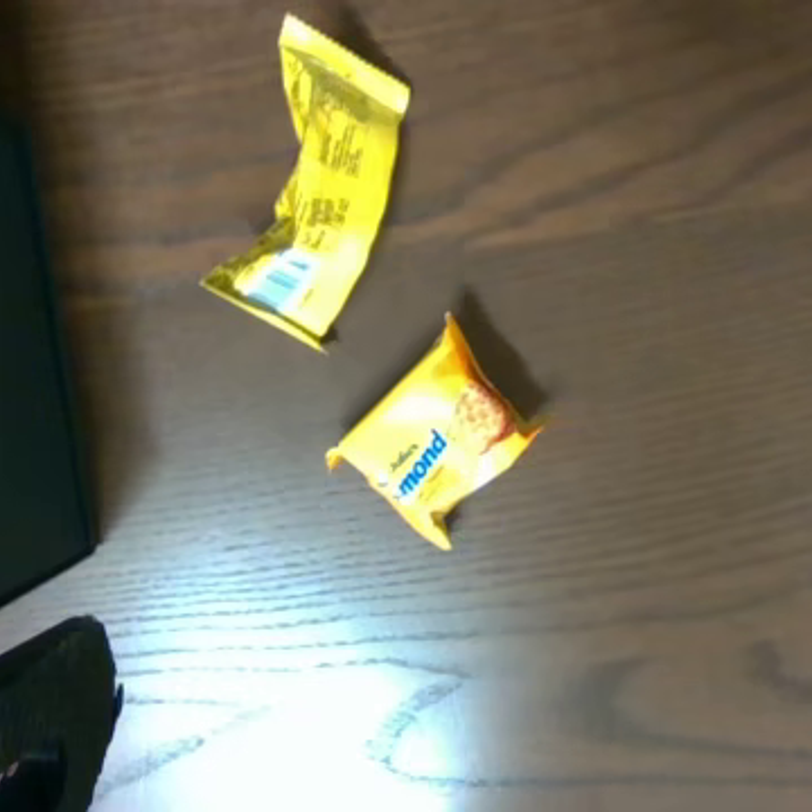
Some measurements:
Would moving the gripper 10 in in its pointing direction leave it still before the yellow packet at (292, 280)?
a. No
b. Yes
a
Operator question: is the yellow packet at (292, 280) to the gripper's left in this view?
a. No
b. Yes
b
